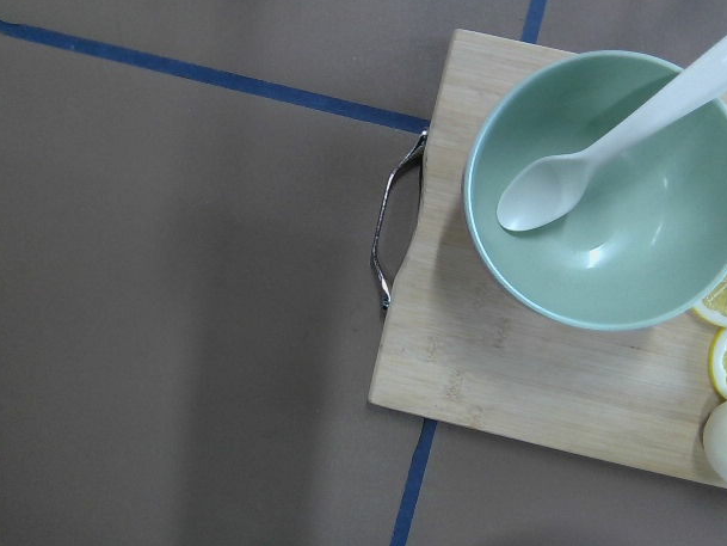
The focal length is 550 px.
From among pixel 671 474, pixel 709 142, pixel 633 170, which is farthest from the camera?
pixel 671 474

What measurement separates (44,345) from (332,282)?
19.7cm

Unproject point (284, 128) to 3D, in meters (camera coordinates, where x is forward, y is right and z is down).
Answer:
(0.357, -0.051, -0.093)

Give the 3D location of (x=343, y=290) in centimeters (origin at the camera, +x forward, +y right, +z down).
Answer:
(35.8, -1.3, 1.2)

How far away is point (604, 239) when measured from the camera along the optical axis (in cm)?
31.9

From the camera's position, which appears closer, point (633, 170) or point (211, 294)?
point (633, 170)

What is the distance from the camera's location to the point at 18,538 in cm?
37.5

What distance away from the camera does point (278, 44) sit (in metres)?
0.355

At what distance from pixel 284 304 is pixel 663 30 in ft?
0.970

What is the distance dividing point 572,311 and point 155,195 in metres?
0.265

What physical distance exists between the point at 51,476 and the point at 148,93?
262mm

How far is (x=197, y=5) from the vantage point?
0.358 meters

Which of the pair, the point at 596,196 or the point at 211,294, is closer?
the point at 596,196

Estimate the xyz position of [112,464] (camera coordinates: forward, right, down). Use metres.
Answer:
(0.370, -0.166, 0.127)

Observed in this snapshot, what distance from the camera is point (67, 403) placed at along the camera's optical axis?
1.214 ft

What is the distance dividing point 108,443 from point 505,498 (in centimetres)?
26.4

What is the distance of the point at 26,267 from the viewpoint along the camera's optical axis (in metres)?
0.370

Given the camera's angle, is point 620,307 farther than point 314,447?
No

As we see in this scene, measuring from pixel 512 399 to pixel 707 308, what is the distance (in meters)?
0.132

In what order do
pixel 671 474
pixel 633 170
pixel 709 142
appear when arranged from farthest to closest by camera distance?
pixel 671 474
pixel 633 170
pixel 709 142

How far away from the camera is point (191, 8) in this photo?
14.10 inches

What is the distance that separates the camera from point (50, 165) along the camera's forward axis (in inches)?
14.42

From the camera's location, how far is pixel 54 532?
1.226 feet
